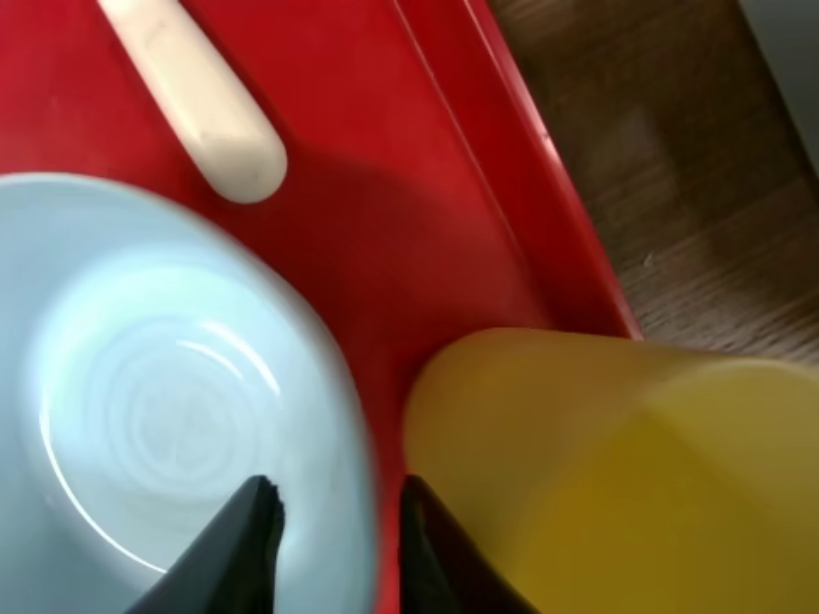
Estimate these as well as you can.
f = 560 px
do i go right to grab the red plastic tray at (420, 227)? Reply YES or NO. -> YES
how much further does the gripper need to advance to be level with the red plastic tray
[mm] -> approximately 80 mm
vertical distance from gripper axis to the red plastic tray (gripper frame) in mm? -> up: 24 mm
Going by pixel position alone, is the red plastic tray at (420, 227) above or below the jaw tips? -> above
